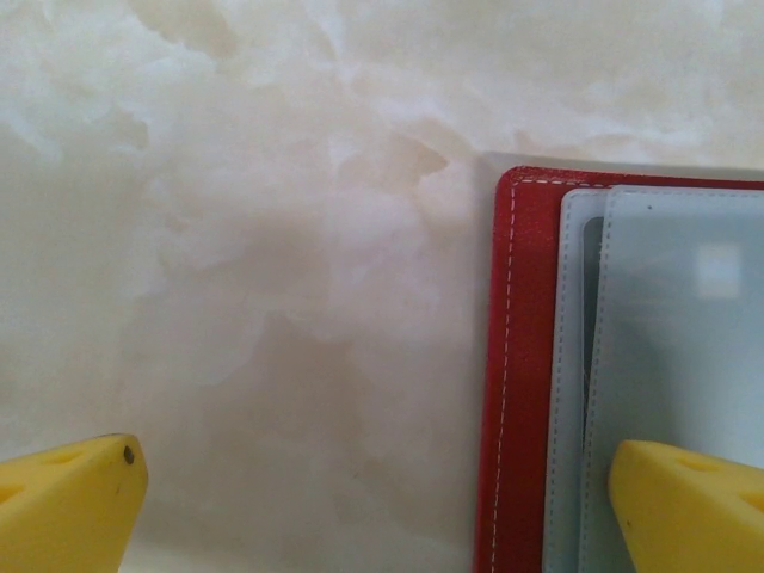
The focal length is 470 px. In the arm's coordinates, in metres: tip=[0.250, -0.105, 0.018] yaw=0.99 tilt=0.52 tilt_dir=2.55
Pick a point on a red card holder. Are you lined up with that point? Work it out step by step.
Red card holder: pixel (529, 191)
Spot straight below the gripper: (377, 448)
Error right in the picture ≈ 0.032 m
Error up in the picture ≈ 0.056 m
Picture right, in the arm's axes = (cos(yaw), sin(yaw)) = (cos(0.99), sin(0.99)) = (0.549, 0.836)
Picture up, in the arm's axes = (-sin(yaw), cos(yaw)) = (-0.836, 0.549)
Move = error right * picture right + error up * picture up = 0.032 * (0.549, 0.836) + 0.056 * (-0.836, 0.549) = (-0.029, 0.057) m
New position = tip + move = (0.250, -0.105) + (-0.029, 0.057) = (0.221, -0.048) m
Distance to move = sqrt((-0.029)^2 + 0.057^2) = 0.064 m
Lined up (within 0.02 m)? 0.064 >= 0.02, so no
